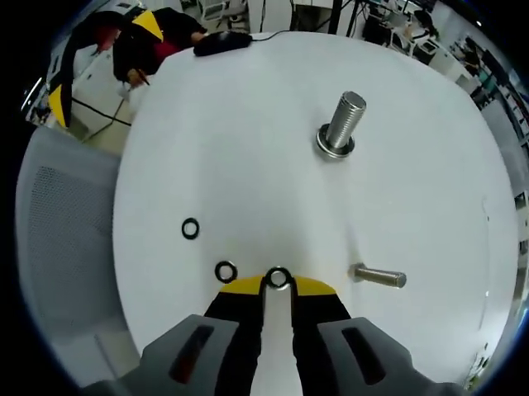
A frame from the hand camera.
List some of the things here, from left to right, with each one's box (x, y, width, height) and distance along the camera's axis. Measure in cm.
1. silver metal bolt: [317, 92, 49, 66], 12.9 cm
2. silver metal bolt: [349, 263, 58, 25], 11.4 cm

